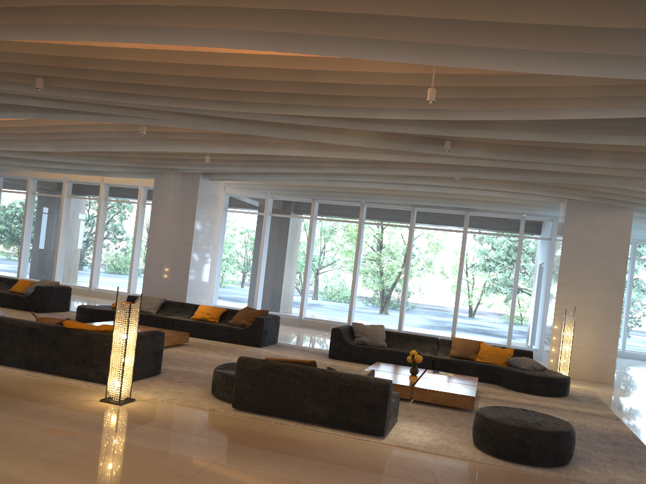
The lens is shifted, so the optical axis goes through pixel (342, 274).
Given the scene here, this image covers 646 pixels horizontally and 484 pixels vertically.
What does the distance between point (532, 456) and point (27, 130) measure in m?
11.5

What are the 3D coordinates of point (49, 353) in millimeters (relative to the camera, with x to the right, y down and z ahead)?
(-3450, 931, 6590)

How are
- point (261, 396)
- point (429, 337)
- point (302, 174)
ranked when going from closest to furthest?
1. point (261, 396)
2. point (429, 337)
3. point (302, 174)

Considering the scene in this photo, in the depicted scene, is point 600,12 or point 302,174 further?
point 302,174

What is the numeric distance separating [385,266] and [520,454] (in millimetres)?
10025

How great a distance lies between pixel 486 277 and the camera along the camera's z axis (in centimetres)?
1431

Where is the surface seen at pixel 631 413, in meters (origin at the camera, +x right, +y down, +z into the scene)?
(4.31, 2.08, 8.36)

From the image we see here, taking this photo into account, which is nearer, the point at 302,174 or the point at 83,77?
the point at 83,77

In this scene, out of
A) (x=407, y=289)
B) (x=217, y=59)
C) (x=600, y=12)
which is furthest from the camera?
(x=407, y=289)

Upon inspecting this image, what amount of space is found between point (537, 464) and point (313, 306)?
10695 mm

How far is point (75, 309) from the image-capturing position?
13.5 metres

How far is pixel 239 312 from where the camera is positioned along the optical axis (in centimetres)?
1129

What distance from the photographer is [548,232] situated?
1394 centimetres

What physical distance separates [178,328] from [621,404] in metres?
7.99

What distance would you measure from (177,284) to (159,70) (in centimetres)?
758

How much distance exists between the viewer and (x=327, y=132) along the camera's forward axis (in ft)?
26.5

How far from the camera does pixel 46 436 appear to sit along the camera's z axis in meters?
4.57

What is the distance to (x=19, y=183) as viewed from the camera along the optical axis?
18234 millimetres

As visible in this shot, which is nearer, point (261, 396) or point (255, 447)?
point (255, 447)

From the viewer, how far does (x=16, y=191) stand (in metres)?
18.2

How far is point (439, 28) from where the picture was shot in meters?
4.63

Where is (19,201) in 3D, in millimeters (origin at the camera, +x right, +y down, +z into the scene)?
(-10522, -2377, 18218)

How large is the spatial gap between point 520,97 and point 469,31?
5.24ft
